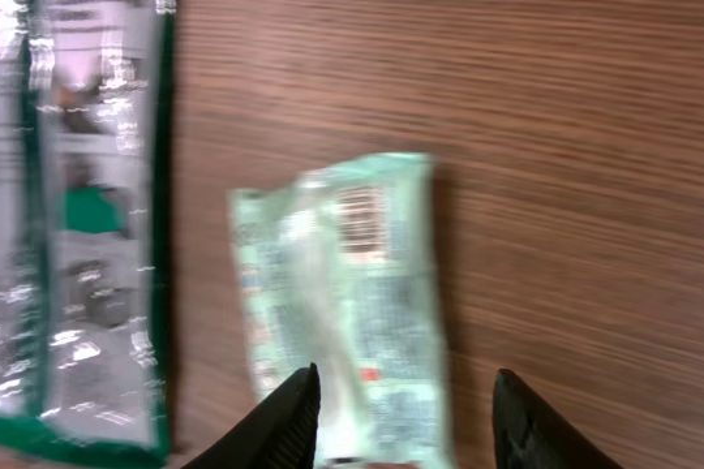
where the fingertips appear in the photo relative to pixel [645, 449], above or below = above
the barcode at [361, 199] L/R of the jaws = left
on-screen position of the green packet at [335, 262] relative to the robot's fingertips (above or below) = above
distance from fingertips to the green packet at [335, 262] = 70mm
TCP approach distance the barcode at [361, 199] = 72mm
